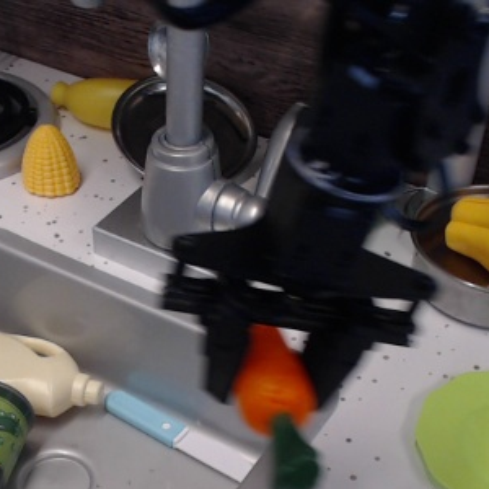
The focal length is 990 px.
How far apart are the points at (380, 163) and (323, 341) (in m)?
0.097
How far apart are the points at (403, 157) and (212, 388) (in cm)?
12.2
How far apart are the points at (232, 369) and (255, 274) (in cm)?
4.5
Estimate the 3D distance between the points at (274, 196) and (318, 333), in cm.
6.0
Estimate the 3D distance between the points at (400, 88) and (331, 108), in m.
0.023
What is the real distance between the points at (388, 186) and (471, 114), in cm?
3.3
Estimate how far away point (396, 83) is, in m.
0.302
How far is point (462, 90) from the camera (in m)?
0.296
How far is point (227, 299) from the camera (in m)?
0.361
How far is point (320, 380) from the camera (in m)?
0.388
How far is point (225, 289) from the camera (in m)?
0.363
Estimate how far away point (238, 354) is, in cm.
37.6
